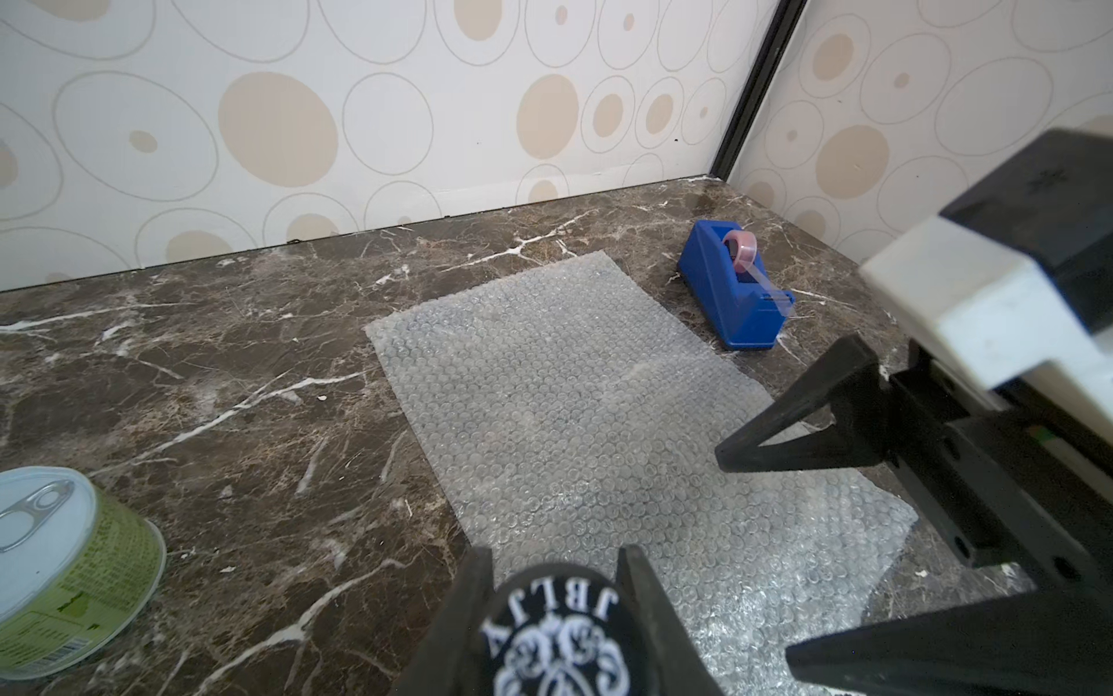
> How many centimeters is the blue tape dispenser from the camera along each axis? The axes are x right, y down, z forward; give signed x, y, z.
(19.5, -5.2, 41.8)
